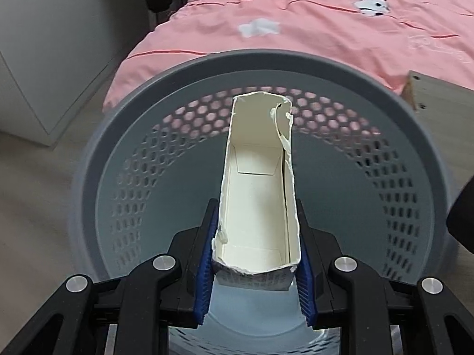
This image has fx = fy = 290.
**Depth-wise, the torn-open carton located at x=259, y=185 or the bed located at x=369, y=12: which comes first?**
the torn-open carton

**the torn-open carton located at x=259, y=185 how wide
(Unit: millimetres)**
27 mm

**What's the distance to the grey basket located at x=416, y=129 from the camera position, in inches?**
7.6 in

